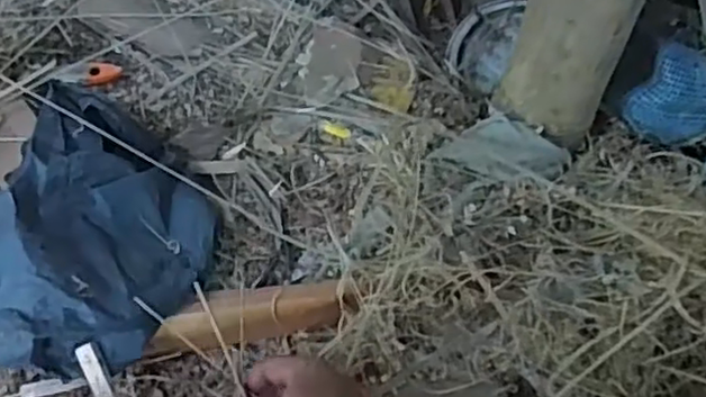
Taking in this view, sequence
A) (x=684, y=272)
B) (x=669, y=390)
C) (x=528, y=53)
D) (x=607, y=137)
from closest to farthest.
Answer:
(x=684, y=272) → (x=669, y=390) → (x=528, y=53) → (x=607, y=137)

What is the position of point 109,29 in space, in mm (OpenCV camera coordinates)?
(-233, -161, 681)

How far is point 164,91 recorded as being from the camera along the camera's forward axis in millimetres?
672

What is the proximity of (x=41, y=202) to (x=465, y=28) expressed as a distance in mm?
442

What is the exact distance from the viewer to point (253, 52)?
0.696 metres

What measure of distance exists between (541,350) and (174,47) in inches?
16.11

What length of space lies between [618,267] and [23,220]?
1.398ft

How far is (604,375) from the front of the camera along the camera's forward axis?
53.6 centimetres

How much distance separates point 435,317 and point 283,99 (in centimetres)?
23.7

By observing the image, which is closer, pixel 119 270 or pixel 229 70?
pixel 119 270

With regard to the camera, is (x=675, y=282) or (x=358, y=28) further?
(x=358, y=28)

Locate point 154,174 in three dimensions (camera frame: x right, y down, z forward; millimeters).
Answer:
(-160, -19, 587)

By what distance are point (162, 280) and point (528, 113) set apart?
0.327m

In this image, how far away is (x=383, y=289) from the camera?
566 mm

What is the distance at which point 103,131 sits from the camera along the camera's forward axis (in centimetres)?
59.2

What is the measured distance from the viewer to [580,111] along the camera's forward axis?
635 millimetres

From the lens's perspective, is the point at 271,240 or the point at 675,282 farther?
the point at 271,240

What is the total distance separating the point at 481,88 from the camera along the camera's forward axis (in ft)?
2.348

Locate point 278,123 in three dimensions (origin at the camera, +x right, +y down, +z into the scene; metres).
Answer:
(-0.069, -0.069, 0.670)

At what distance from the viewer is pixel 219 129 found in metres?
0.656

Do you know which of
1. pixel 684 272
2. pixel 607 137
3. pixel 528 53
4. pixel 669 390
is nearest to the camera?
pixel 684 272

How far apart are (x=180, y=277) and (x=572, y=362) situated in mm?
282

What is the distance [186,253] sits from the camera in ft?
1.891
